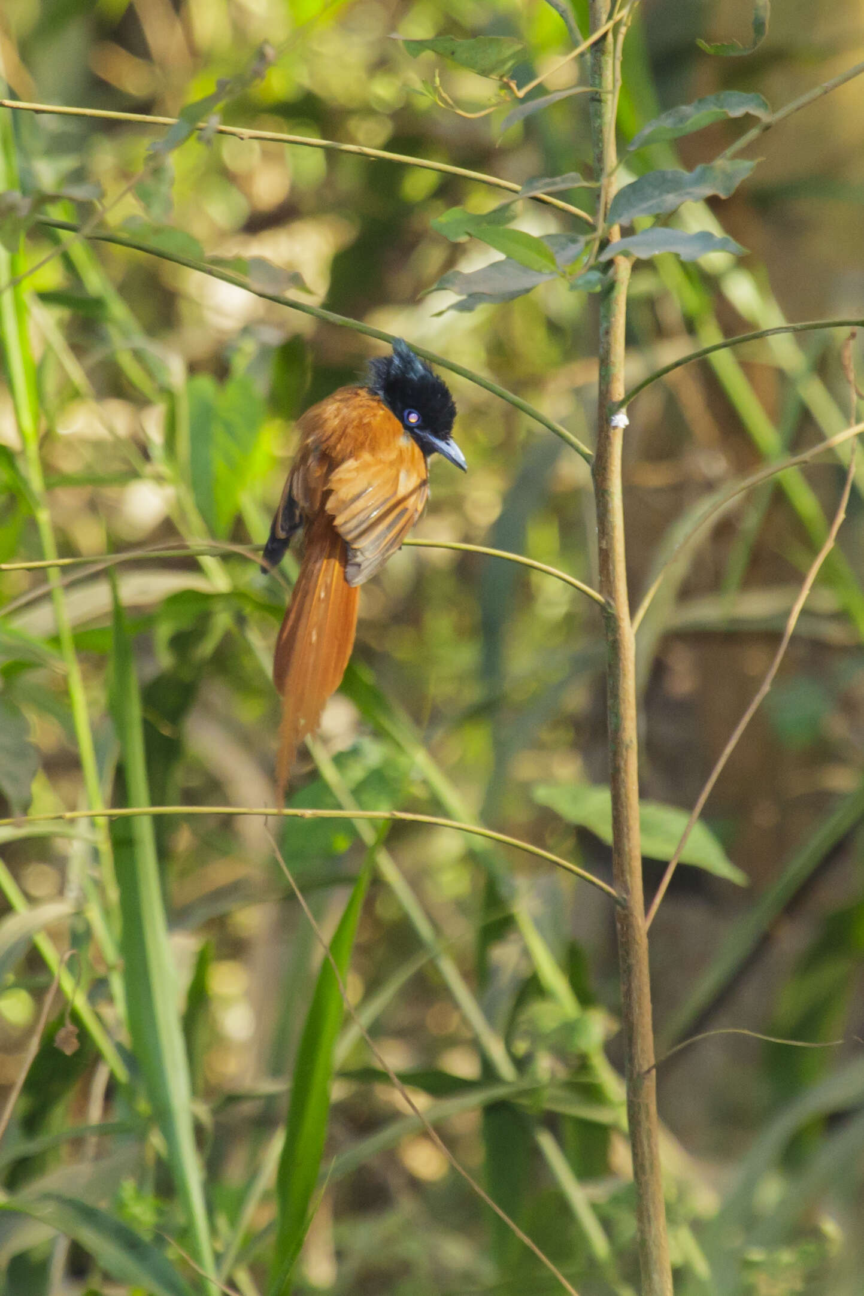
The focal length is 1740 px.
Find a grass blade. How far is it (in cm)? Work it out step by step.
Location: (153, 956)
Opposite edges: (117, 599), (210, 1273)
Apparent size = √((210 − 117)² + (1273 − 599)²) = 680 px
Actual size ≈ 26.9 cm
Distance = focal length × actual size / apparent size = 1740 × 26.9 / 680 = 68.8 cm
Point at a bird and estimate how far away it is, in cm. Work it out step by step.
Location: (351, 521)
Opposite edges: (281, 797), (406, 342)
Apparent size = √((406 − 281)² + (797 − 342)²) = 472 px
Actual size ≈ 17.2 cm
Distance = focal length × actual size / apparent size = 1740 × 17.2 / 472 = 63.4 cm
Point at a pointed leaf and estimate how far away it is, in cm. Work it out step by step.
Location: (651, 827)
Opposite edges: (536, 786), (746, 876)
Apparent size = √((746 − 536)² + (876 − 786)²) = 228 px
Actual size ≈ 9.1 cm
Distance = focal length × actual size / apparent size = 1740 × 9.1 / 228 = 69.4 cm
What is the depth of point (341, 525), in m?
0.608
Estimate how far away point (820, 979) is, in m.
0.844
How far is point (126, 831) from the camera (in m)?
0.696
